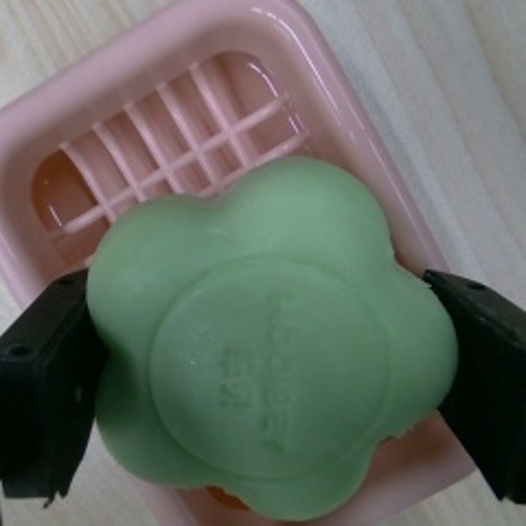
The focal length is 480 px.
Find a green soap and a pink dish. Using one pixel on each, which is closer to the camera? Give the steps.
Green soap: at (279, 338), depth ~ 6.8 cm
Pink dish: at (215, 93), depth ~ 11.7 cm
Comparison: 6.8 < 11.7
Answer: green soap
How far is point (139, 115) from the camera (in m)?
0.112
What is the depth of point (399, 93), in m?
0.128
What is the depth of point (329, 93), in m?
0.096
